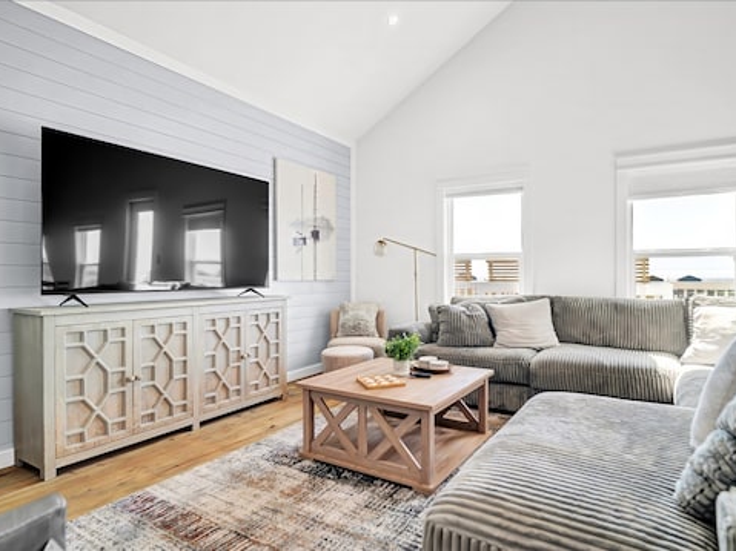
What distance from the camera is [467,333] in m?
3.58

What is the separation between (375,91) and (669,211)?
9.71 ft

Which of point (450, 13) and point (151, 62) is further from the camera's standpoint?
point (450, 13)

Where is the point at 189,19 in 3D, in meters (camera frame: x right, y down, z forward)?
(-1.19, -1.73, 3.17)

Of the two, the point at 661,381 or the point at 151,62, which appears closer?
the point at 661,381

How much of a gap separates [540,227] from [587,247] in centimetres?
46

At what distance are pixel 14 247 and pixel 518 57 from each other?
4.21 metres

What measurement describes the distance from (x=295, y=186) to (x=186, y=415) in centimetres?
231

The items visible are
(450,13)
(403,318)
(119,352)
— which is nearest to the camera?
(119,352)

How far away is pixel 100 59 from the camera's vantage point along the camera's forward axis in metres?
3.02

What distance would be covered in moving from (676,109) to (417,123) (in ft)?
7.82

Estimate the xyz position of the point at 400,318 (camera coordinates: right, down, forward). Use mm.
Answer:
(362, 464, 4916)

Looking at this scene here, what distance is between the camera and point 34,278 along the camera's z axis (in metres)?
2.77

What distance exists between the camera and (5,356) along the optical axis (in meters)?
2.65

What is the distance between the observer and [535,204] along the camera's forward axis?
4.18m

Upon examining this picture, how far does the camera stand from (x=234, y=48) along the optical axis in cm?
353

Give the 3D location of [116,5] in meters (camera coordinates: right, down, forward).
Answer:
(-1.53, -1.65, 2.91)

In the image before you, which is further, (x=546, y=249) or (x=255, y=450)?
(x=546, y=249)

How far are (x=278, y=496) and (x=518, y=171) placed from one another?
3439 millimetres

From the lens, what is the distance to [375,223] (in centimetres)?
512

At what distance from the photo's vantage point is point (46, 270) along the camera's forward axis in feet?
8.62

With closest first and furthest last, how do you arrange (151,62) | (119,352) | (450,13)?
1. (119,352)
2. (151,62)
3. (450,13)

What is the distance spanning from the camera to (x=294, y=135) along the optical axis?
4503 mm
